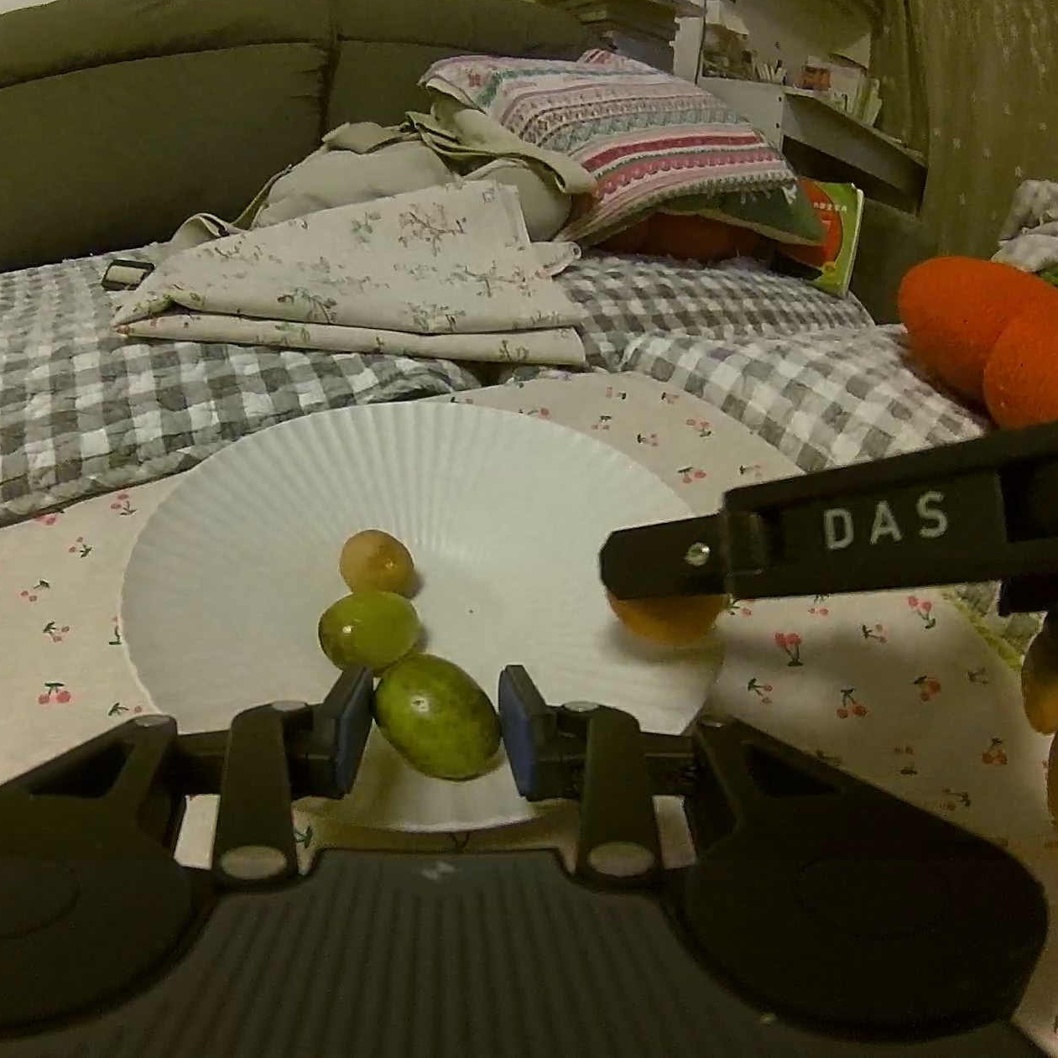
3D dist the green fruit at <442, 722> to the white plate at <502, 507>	14.6 centimetres
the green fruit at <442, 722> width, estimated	3.4 centimetres
